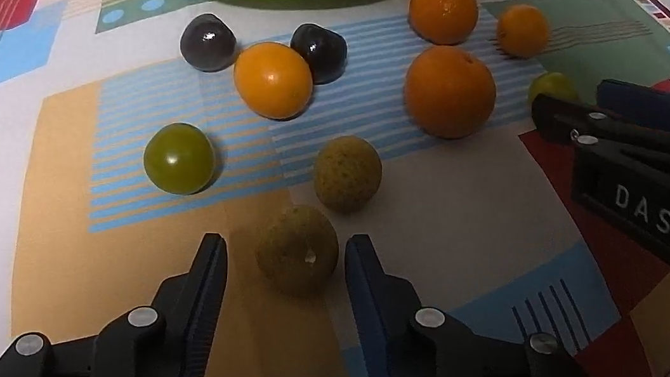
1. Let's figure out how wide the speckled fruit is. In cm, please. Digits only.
2.6
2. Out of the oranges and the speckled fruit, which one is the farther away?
oranges
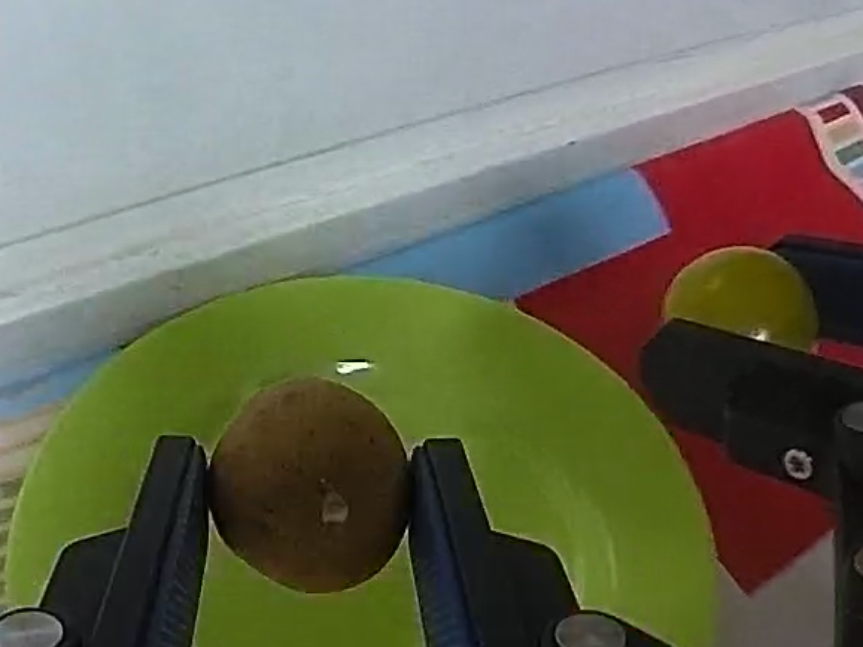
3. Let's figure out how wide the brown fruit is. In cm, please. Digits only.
2.6
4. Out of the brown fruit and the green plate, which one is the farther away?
green plate
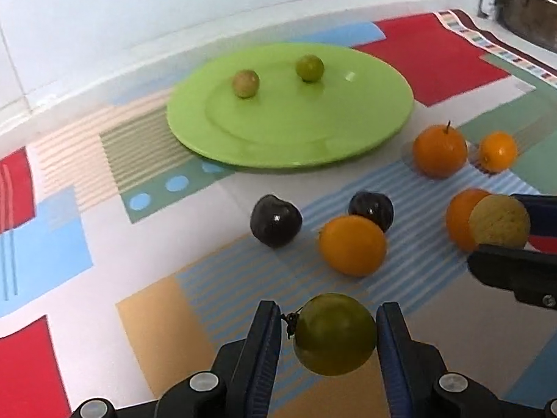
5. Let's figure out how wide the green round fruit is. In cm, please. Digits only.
2.8
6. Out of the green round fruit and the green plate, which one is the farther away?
green plate
